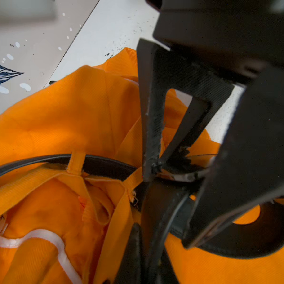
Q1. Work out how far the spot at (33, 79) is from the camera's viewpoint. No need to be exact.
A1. approx. 49 cm

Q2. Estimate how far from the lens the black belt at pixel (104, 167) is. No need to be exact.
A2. approx. 15 cm

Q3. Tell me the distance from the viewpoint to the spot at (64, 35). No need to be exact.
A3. approx. 53 cm

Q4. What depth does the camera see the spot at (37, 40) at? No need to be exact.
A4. approx. 47 cm

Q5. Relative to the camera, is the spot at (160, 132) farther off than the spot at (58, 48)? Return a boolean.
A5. false

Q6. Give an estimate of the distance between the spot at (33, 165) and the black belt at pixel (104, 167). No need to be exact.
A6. approx. 7 cm

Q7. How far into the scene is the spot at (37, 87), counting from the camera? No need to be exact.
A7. approx. 50 cm

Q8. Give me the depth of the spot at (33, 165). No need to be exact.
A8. approx. 15 cm

